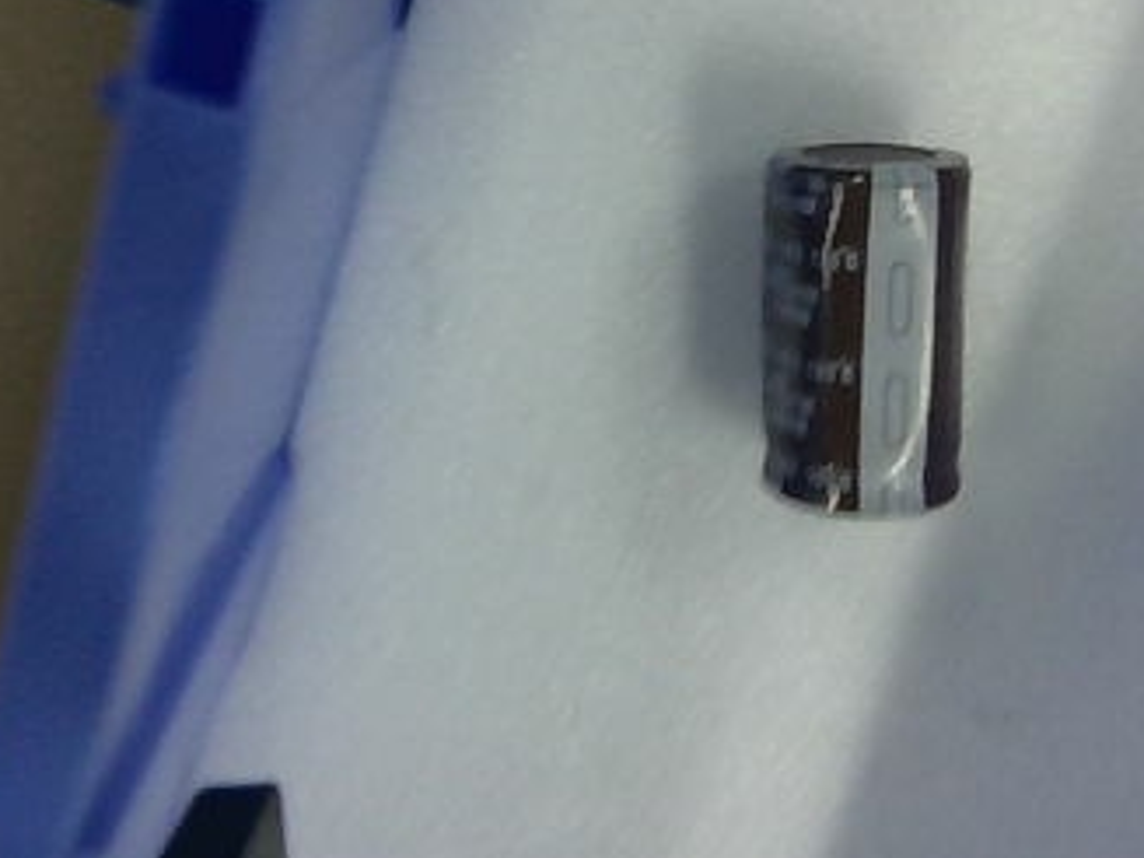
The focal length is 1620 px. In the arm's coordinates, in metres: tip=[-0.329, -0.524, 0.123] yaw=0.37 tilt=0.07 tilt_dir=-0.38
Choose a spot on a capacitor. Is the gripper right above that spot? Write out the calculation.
Capacitor: pixel (862, 218)
Going straight down, the gripper lands at: (684, 447)
Gap right in the picture: about 0.027 m
Gap up in the picture: about 0.044 m
Picture right, in the arm's axes = (cos(yaw), sin(yaw)) = (cos(0.37), sin(0.37)) = (0.932, 0.362)
Picture up, in the arm's axes = (-sin(yaw), cos(yaw)) = (-0.362, 0.932)
Move = gap right * picture right + gap up * picture up = 0.027 * (0.932, 0.362) + 0.044 * (-0.362, 0.932) = (0.009, 0.051) m
New position = tip + move = (-0.329, -0.524) + (0.009, 0.051) = (-0.320, -0.473) m
Length of the move = sqrt(0.009^2 + 0.051^2) = 0.052 m
Lined up (within 0.02 m)? 0.052 >= 0.02, so no
